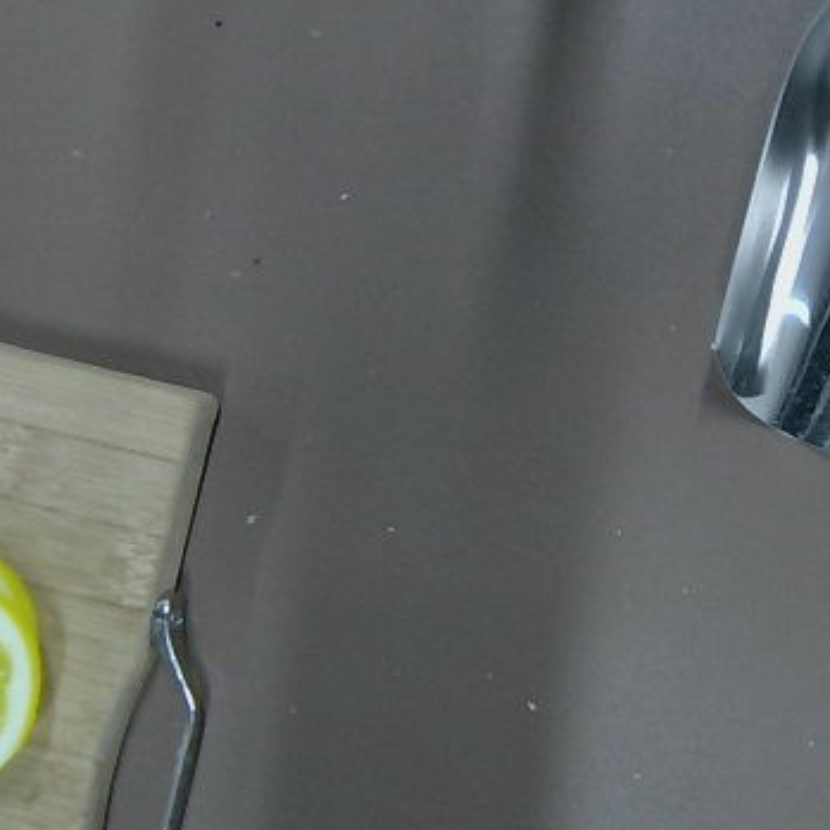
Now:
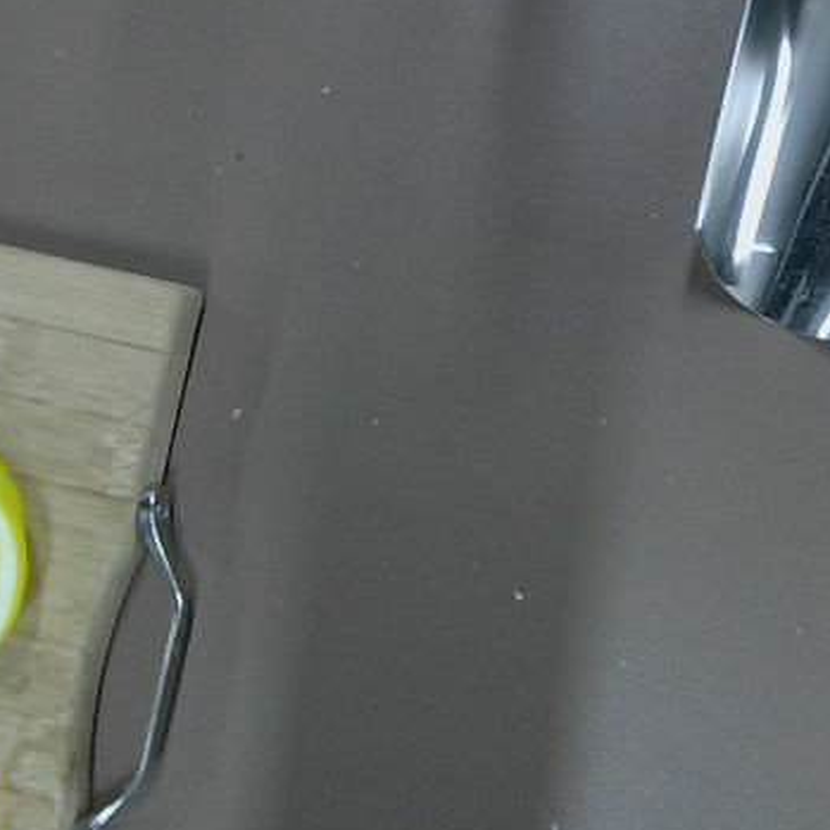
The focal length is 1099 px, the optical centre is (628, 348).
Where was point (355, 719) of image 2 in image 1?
[367, 828]
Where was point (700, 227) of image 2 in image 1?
[719, 341]
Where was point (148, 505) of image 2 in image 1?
[162, 614]
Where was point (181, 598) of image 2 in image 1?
[194, 705]
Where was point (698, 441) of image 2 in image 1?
[712, 554]
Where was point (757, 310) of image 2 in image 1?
[773, 424]
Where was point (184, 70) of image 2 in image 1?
[202, 174]
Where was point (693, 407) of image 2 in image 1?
[707, 520]
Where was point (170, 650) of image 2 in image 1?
[181, 758]
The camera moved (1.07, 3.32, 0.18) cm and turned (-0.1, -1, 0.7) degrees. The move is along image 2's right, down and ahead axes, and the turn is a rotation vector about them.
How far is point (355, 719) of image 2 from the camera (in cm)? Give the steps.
In image 1: (367, 828)
Lens distortion: small
With the camera's turn undone = (367, 828) rotated by (0.1, 1, -0.7) degrees = (393, 827)
Parallax in y = 827 − 719 = 108 px
Pixels from centre = 827 − 348 = 479 px
Depth = (focal length × move down − pixels from centre × move ahead) / parallax = (1099 × 3.32 − 479 × 0.18) / 108 = (3648.68 − 86.22) / 108 = 3562.46 / 108 = 33.0 cm
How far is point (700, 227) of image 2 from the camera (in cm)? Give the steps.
In image 1: (719, 341)
Lens distortion: small
With the camera's turn undone = (719, 341) rotated by (0.1, 1, -0.7) degrees = (738, 338)
Parallax in y = 338 − 227 = 111 px
Pixels from centre = 338 − 348 = -10 px
Depth = (focal length × move down − pixels from centre × move ahead) / parallax = (1099 × 3.32 − (-10) × 0.18) / 111 = (3648.68 − (-1.8)) / 111 = 3650.48 / 111 = 32.9 cm
